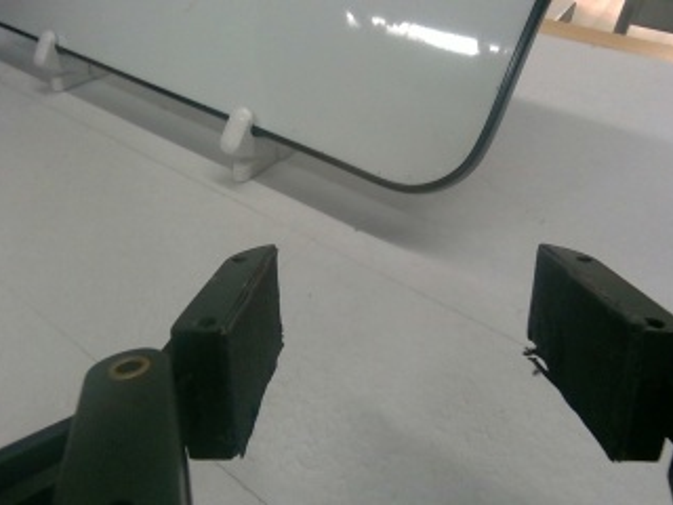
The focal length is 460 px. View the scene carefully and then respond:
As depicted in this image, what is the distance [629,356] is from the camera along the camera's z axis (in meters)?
0.066

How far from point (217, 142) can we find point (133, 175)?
0.049 m

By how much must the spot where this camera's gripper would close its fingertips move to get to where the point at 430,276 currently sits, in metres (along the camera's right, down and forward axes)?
(0.024, 0.004, 0.080)

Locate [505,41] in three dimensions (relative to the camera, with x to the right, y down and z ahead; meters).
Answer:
(0.064, -0.080, 0.168)

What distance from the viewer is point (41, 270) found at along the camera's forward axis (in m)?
0.201

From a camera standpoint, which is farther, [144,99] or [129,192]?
[144,99]

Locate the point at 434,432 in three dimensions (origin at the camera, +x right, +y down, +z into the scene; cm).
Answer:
(3.2, 5.8, 14.6)

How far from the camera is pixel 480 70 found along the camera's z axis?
0.566ft

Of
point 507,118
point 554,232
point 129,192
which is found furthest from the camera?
point 507,118

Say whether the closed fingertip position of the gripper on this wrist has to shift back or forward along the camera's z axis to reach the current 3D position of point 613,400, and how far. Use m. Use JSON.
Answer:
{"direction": "back", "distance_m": 0.041}

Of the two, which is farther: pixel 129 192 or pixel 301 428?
pixel 129 192

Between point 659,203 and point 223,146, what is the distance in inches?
8.59

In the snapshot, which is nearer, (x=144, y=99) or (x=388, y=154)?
(x=388, y=154)

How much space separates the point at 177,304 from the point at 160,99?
17.3 centimetres

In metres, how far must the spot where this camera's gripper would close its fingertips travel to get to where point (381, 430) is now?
0.062

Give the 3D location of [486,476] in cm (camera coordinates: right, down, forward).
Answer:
(4.6, 6.8, 13.6)

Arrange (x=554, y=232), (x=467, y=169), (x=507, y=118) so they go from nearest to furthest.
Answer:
(x=467, y=169)
(x=554, y=232)
(x=507, y=118)

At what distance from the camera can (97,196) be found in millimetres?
234

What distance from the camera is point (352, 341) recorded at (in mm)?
171

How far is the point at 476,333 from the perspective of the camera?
0.562 ft

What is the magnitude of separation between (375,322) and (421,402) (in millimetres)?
36

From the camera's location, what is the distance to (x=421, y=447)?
0.143 metres

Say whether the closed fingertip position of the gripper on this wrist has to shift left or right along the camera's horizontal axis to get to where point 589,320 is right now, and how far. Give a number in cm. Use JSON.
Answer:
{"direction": "right", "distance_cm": 2.8}

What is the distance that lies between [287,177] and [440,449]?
0.153 meters

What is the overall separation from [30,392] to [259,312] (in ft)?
0.407

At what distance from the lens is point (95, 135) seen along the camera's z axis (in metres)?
0.274

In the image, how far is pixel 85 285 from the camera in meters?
0.195
